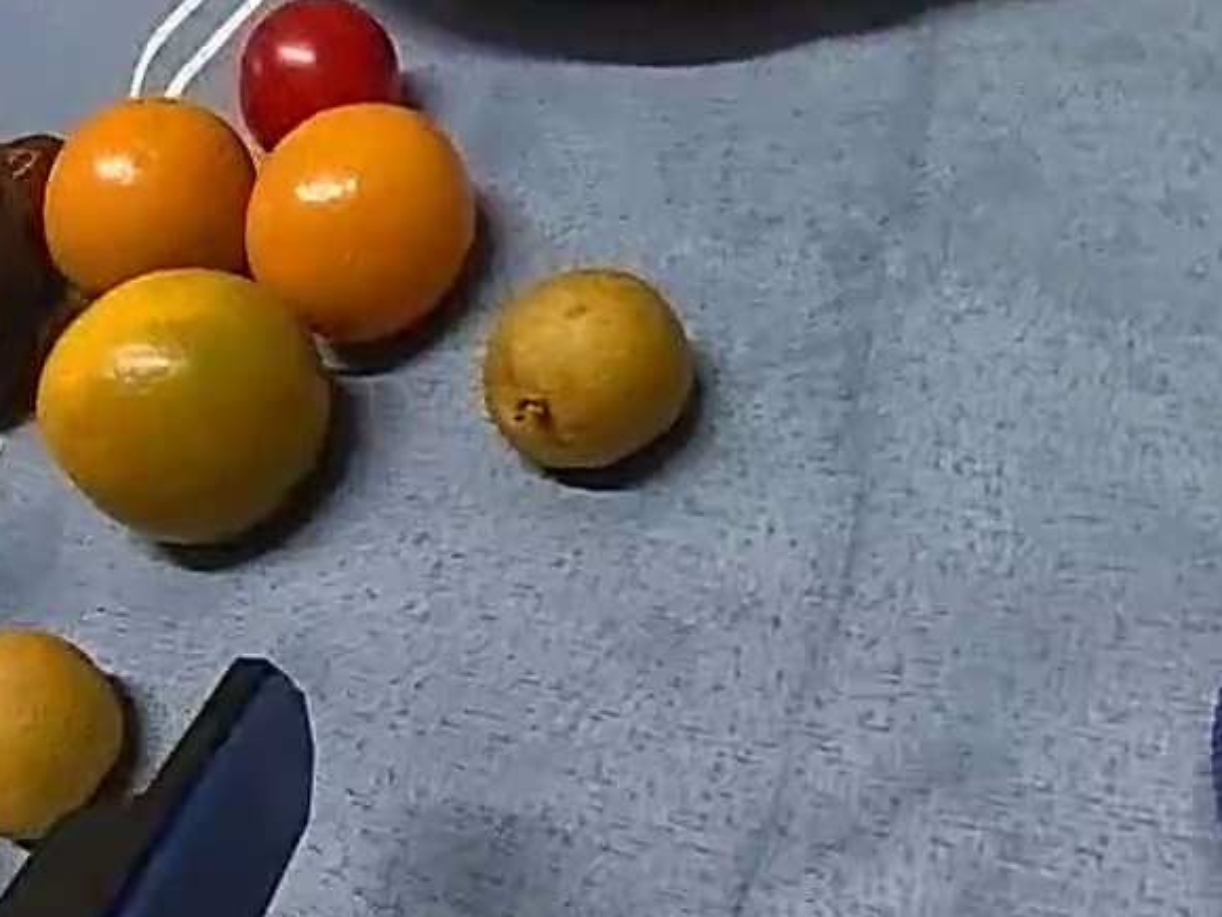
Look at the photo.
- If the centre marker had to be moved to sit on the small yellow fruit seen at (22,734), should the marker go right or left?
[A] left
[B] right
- [A]
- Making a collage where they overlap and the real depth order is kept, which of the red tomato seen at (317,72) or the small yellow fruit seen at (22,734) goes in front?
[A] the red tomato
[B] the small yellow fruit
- [B]
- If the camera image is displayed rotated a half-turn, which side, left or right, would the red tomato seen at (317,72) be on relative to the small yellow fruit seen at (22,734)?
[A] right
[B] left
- [B]
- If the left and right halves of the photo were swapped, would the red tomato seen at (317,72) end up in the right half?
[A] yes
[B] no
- [A]
